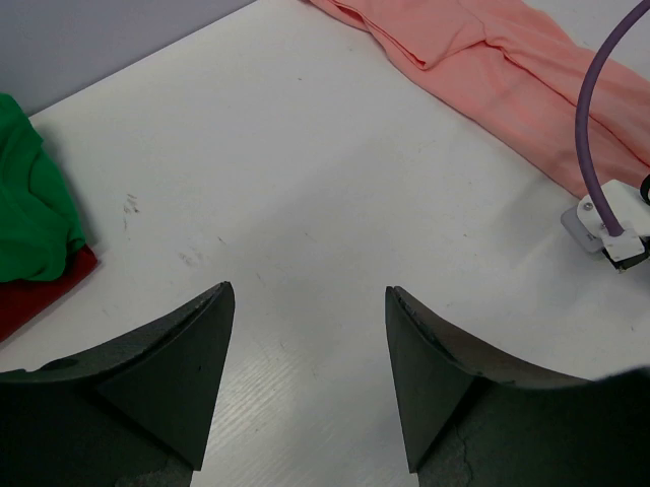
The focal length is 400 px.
Operator: Would you say the surface at (247, 467) lies more than 0.2 meters from where the camera is? (Y/N)
Robot: Y
Operator: Judging from the image, how far is the surface at (25, 291) from the surface at (374, 367)? Answer in meters. Answer in a sentence.
Robot: The distance is about 0.314 meters.
Operator: Give me the range from the camera to the surface at (374, 367). Answer in meters. Answer in a sentence.
Robot: I'd estimate 0.357 meters.
Operator: distance from camera to the surface at (16, 58)? Answer in meters. Tell me briefly.
Robot: 0.399 meters or so.
Operator: What's the distance to the surface at (406, 169) from the camera position? Answer in meters. Tell me briefly.
Robot: 0.436 meters or so.
Operator: Is the gap between the camera and the surface at (390, 459) smaller than 0.2 meters? (Y/N)
Robot: N
Operator: How far apart, point to point, are the surface at (78, 362) and the surface at (390, 459)? Answer in meters. Answer in a sentence.
Robot: My estimate is 0.315 meters.
